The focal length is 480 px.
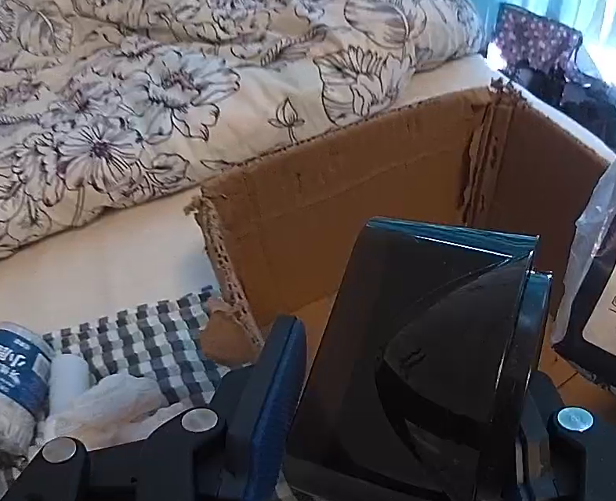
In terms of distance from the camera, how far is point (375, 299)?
9.4 centimetres

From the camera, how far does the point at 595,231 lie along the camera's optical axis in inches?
5.15

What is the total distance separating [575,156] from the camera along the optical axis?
25.9 cm

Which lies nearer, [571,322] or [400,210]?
[571,322]

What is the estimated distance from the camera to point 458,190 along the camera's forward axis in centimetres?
35.8

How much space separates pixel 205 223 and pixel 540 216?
22.7 cm

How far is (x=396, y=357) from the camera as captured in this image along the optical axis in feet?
0.29

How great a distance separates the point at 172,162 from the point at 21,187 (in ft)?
0.51

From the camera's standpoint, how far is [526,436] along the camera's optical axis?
0.230 feet

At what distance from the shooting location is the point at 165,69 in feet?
1.55

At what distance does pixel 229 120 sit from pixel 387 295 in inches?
15.10

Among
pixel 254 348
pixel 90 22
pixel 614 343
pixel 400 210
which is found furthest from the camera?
pixel 90 22

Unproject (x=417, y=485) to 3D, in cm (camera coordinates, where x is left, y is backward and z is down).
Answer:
(-1.8, -7.9, 4.3)

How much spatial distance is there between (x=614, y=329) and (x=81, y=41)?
0.66 meters

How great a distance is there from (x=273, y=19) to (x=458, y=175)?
29.6cm

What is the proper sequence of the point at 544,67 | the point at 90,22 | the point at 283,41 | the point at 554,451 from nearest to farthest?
the point at 554,451
the point at 283,41
the point at 90,22
the point at 544,67

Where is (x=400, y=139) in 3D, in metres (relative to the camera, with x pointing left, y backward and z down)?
(-0.057, -0.291, -0.069)

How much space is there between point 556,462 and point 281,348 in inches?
2.20

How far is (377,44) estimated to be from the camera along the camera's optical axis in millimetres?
456

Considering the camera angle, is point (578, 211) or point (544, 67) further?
point (544, 67)

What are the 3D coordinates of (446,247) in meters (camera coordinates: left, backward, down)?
(-0.028, -0.095, 0.000)

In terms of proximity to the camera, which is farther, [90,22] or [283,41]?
[90,22]

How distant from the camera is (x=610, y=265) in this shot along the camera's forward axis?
0.13 metres
